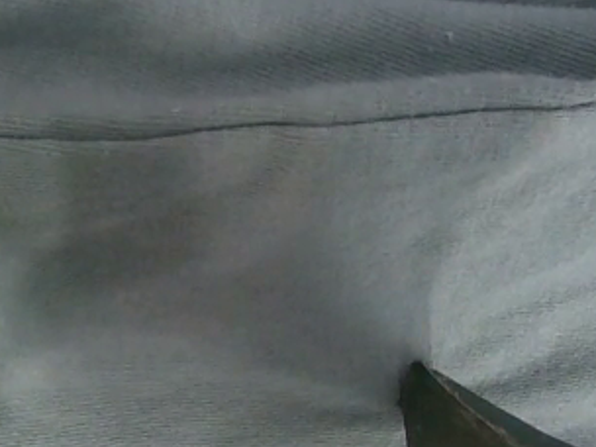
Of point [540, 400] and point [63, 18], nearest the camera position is point [63, 18].
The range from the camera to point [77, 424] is 145mm.
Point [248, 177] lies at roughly 127mm from the camera.
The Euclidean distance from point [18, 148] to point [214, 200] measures 33mm.
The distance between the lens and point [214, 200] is 129mm.
